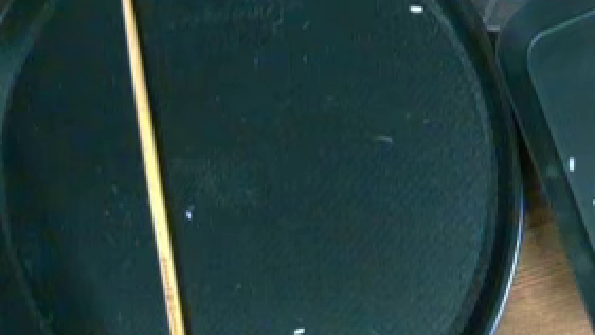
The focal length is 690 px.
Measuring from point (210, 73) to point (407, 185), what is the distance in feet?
0.456

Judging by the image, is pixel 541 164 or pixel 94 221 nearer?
pixel 541 164

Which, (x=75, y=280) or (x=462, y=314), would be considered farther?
(x=75, y=280)

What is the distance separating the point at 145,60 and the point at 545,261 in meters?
0.270

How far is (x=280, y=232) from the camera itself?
1.358ft

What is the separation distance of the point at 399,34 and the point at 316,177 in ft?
0.307

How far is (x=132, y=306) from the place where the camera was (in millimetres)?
461

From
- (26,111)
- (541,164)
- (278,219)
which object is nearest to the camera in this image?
(541,164)

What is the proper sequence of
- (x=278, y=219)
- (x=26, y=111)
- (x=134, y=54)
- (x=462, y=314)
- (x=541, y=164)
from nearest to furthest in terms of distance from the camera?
(x=541, y=164)
(x=462, y=314)
(x=278, y=219)
(x=134, y=54)
(x=26, y=111)

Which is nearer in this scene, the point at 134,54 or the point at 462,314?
the point at 462,314

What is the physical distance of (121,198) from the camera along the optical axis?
0.461m

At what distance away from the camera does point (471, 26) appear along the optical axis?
0.346m

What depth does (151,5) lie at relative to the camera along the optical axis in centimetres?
44.6

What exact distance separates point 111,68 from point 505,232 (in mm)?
266

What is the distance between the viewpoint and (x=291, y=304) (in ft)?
1.354

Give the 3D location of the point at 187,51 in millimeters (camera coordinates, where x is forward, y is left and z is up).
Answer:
(436, 63, 69)

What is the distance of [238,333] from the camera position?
0.429 meters

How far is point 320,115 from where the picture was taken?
400 millimetres

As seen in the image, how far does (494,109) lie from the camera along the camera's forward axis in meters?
0.350

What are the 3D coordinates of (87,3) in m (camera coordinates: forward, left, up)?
(0.466, 0.127, 0.102)

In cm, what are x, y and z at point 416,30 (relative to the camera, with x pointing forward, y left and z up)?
(37.3, -6.5, 7.5)

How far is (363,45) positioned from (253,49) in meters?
0.068

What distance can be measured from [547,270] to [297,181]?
0.151 meters
